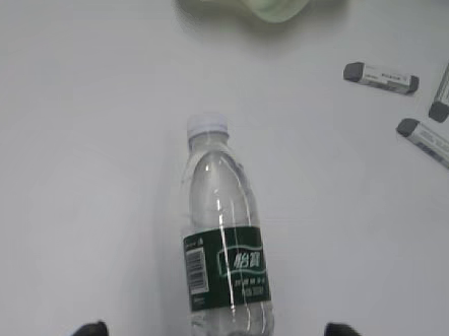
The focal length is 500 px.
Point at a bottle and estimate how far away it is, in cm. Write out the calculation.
Location: (231, 309)
Edges: (183, 235), (258, 225)
Apparent size = √((258 - 183)² + (235 - 225)²) = 76 px
Real size ≈ 5.4 cm
Depth = focal length × real size / apparent size = 500 × 5.4 / 76 = 35.5 cm
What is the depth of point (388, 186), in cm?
43.3
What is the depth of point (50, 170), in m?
0.401
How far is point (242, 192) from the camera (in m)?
0.365
